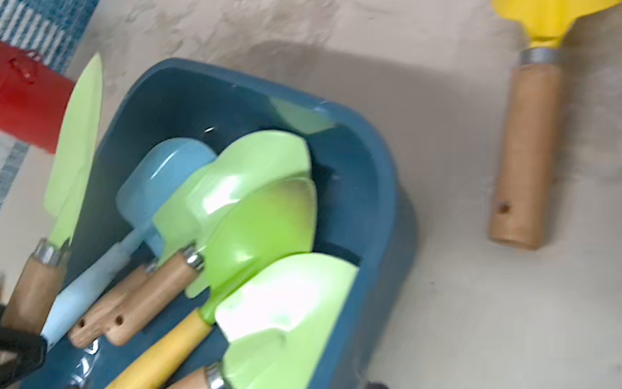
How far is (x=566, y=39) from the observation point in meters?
0.270

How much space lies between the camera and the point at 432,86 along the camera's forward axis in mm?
303

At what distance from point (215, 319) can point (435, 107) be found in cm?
18.7

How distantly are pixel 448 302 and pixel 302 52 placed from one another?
0.200 m

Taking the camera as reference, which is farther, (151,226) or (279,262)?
(151,226)

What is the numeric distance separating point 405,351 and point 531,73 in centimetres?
14.1

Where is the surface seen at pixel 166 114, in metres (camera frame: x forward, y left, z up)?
(0.373, 0.119, 0.061)

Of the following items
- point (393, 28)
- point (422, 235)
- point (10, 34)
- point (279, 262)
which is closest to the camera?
point (422, 235)

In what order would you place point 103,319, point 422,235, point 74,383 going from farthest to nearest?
1. point 74,383
2. point 103,319
3. point 422,235

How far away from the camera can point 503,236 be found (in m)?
0.238

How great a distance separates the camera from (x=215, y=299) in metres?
0.321

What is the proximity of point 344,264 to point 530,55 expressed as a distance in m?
0.139

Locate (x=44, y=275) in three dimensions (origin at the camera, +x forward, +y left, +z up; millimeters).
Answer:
(249, 149, -42)

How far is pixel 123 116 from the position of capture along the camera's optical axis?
35.5cm

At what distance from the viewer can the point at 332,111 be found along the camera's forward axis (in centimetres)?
23.9

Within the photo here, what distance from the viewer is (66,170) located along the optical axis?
268 mm

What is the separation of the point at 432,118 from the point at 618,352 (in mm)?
133

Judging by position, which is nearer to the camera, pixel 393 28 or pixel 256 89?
pixel 256 89

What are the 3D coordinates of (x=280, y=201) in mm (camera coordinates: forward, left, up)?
(303, 21, -4)

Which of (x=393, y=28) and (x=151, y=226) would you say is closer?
(x=393, y=28)

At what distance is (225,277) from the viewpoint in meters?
0.319

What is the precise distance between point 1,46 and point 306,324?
42.8cm

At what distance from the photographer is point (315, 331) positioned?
29.1 centimetres
